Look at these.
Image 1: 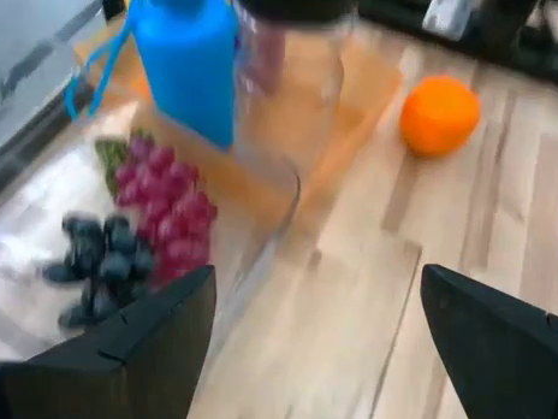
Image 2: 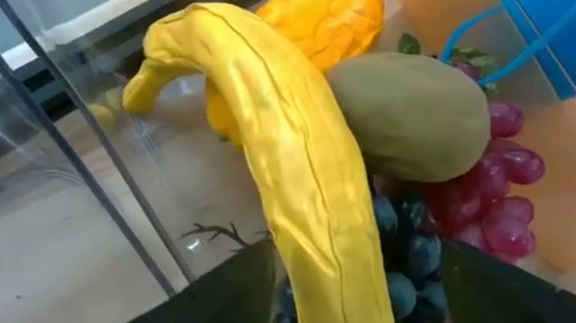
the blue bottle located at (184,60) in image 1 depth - 27.2 cm
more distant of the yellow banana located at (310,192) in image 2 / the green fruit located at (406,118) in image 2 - the green fruit
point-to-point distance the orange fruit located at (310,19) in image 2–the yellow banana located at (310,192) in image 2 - 9.9 cm
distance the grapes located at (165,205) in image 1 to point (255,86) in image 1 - 11.2 cm
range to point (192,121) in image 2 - 21.3 cm
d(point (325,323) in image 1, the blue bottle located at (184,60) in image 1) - 21.9 cm
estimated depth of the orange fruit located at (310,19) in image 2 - 18.2 cm
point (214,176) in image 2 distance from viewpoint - 20.8 cm
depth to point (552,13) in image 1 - 51.5 cm
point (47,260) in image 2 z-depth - 18.6 cm
